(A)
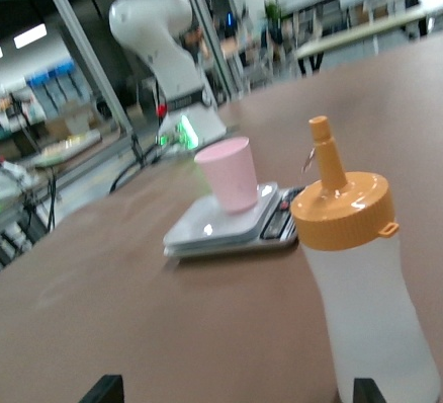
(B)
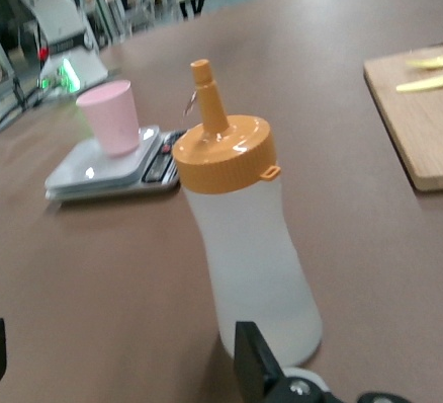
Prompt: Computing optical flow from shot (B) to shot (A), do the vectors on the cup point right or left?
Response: Right.

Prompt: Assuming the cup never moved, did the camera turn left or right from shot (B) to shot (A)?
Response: Left.

